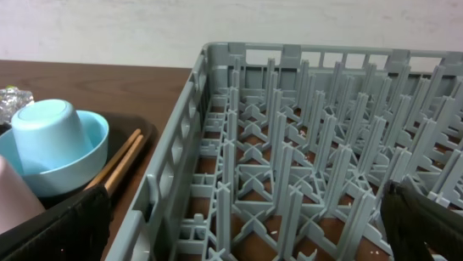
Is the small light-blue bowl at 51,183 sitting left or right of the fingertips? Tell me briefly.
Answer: I'd say left.
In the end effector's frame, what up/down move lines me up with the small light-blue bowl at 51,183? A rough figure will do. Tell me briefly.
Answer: Go 117 millimetres down.
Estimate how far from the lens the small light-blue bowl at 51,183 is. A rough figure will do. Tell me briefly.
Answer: Depth: 281 millimetres.
